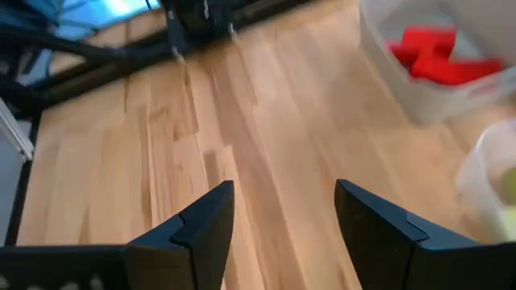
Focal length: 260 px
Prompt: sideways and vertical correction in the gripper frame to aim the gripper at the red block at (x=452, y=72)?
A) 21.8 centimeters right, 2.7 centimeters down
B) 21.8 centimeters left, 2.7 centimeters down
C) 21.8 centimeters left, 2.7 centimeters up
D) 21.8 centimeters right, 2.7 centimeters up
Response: D) 21.8 centimeters right, 2.7 centimeters up

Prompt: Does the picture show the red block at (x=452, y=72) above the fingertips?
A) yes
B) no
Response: A) yes

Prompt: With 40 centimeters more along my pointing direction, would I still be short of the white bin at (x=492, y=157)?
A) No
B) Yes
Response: A) No

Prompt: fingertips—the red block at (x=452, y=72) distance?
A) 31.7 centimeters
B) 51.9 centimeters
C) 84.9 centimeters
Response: A) 31.7 centimeters

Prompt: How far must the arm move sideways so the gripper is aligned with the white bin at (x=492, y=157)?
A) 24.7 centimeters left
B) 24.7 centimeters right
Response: B) 24.7 centimeters right

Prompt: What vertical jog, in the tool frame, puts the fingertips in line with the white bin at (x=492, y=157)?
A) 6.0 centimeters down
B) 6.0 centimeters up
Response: A) 6.0 centimeters down

